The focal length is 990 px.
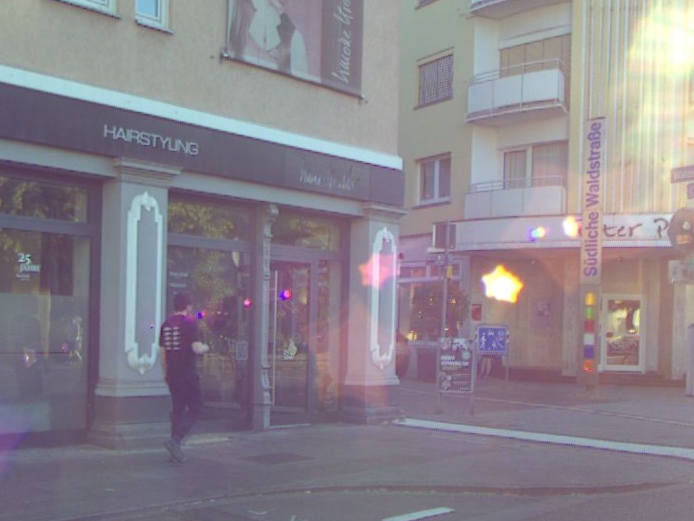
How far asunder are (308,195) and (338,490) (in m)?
5.58

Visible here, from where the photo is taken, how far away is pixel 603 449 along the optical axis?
44.2 feet

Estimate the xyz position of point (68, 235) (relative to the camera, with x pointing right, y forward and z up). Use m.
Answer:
(-3.27, 11.43, 0.31)

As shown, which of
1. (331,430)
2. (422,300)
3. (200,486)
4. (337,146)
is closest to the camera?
(200,486)

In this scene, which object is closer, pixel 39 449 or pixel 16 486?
pixel 16 486

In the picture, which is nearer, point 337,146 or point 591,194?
point 337,146

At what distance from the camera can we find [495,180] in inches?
1257

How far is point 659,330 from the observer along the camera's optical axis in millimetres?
31591

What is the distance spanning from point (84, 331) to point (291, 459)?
2.83 m

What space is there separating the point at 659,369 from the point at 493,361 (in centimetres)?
458

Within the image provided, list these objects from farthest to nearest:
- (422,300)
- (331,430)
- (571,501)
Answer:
1. (422,300)
2. (331,430)
3. (571,501)

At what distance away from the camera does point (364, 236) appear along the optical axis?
1536 cm

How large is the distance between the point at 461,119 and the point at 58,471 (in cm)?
2479

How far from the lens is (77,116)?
10525mm

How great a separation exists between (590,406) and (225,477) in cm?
1164

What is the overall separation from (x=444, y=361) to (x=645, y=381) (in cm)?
1313

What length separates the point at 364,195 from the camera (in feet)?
49.9

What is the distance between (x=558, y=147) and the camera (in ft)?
103

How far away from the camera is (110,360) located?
11148 mm

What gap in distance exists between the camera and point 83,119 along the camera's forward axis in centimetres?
1060

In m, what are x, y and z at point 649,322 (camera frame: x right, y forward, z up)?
(8.42, 31.58, -1.80)

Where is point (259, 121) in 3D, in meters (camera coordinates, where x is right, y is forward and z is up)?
(-1.14, 13.09, 1.74)
